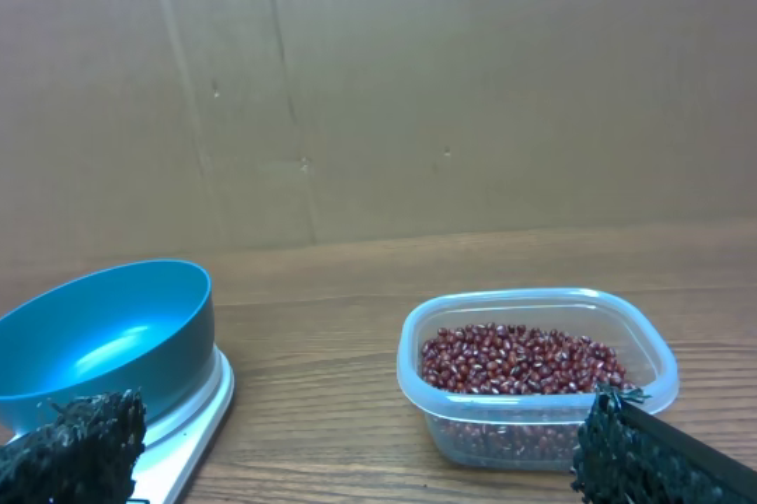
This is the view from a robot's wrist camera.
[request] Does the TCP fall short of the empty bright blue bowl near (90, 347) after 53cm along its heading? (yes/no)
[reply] No
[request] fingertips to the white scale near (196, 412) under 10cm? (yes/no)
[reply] No
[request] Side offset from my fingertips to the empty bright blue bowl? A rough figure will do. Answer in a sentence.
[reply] My estimate is 24cm left.
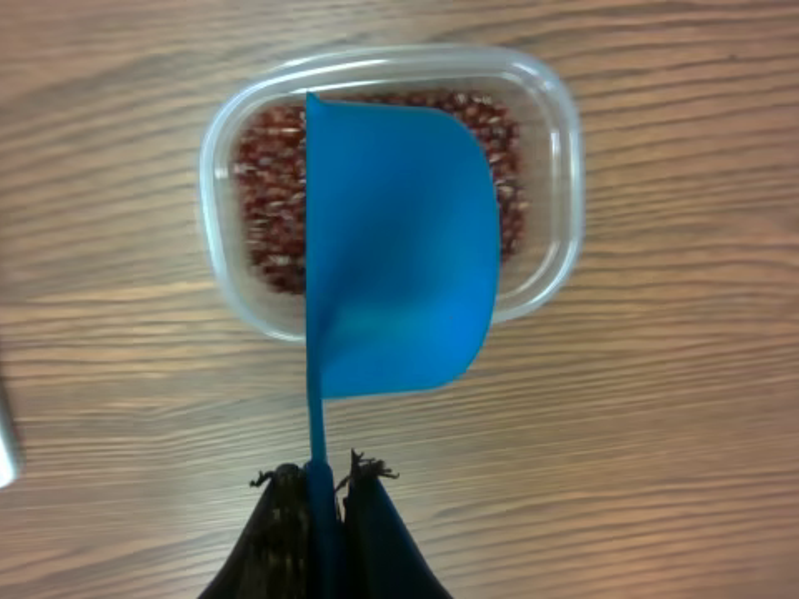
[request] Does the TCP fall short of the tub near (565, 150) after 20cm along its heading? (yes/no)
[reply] No
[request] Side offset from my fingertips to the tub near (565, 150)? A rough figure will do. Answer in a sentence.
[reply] My estimate is 9cm right.
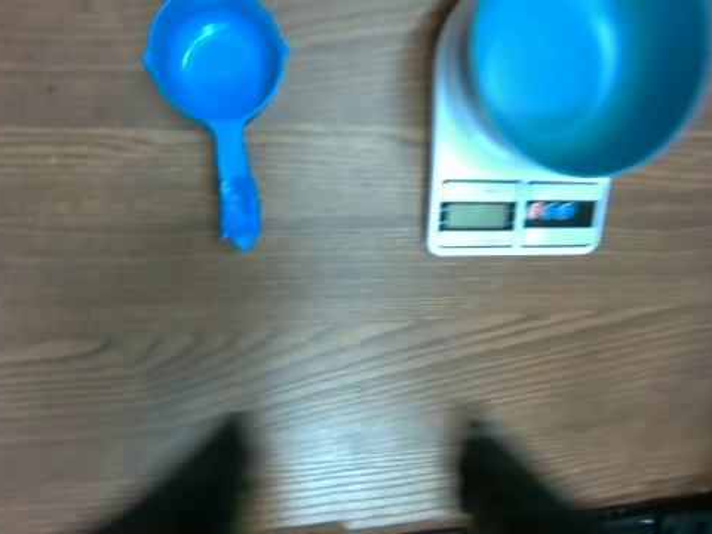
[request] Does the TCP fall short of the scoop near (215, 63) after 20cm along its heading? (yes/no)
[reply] Yes
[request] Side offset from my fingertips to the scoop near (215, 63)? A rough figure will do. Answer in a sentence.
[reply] My estimate is 11cm left.
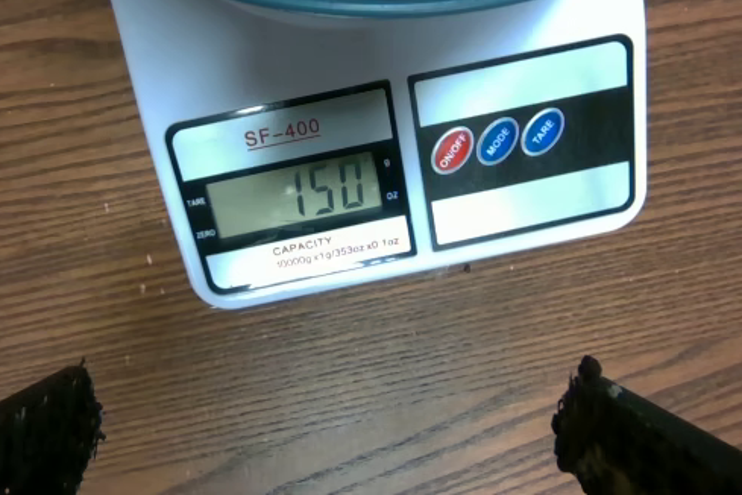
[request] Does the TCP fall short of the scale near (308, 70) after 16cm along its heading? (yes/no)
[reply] No
